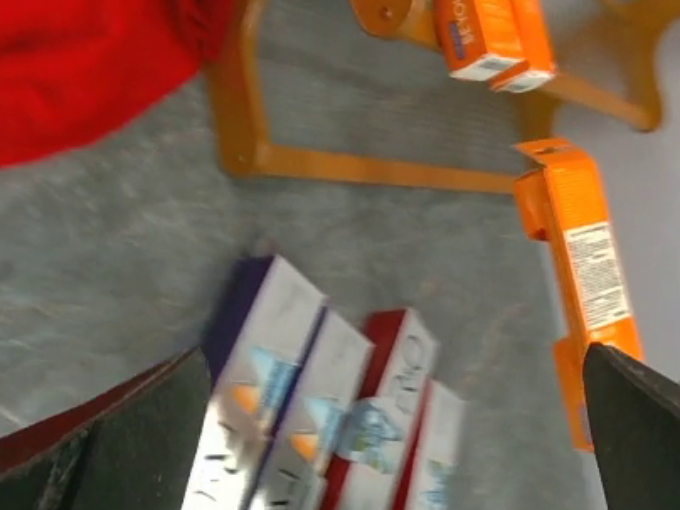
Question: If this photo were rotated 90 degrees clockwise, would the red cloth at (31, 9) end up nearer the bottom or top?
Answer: top

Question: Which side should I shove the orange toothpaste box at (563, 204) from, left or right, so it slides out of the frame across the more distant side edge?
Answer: right

